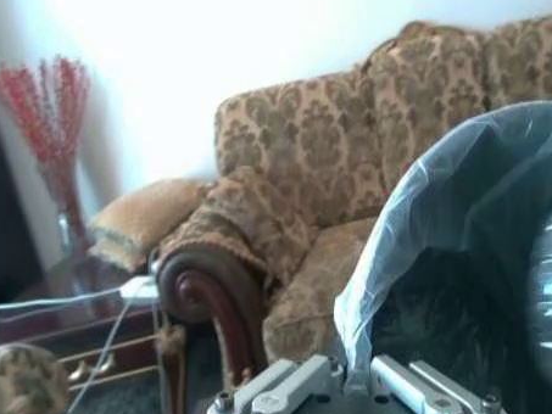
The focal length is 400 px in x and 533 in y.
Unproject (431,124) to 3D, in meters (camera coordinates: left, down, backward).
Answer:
(-0.711, -0.280, -1.729)

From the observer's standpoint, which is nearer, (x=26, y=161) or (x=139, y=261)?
(x=139, y=261)

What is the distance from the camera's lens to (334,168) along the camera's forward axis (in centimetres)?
177.9

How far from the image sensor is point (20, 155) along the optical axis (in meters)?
2.271

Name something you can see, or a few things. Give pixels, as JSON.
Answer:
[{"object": "bin", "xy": [501, 167]}]

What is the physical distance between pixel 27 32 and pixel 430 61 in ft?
6.497

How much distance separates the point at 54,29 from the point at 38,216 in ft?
2.462

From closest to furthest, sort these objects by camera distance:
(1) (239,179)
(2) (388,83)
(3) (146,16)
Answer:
1. (1) (239,179)
2. (2) (388,83)
3. (3) (146,16)

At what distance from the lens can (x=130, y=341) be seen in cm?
150.7

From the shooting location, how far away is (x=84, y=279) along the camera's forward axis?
1.878 m

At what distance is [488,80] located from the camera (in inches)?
67.44

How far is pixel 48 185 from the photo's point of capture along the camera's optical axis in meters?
2.057

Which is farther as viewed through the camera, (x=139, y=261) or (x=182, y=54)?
(x=182, y=54)

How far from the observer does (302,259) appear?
1535 mm

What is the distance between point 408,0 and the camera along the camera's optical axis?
1953 mm

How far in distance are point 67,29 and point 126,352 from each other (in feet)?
4.325

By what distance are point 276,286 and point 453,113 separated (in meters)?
1.010

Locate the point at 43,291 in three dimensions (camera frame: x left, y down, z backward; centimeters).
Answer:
(101.8, 28.3, -187.9)
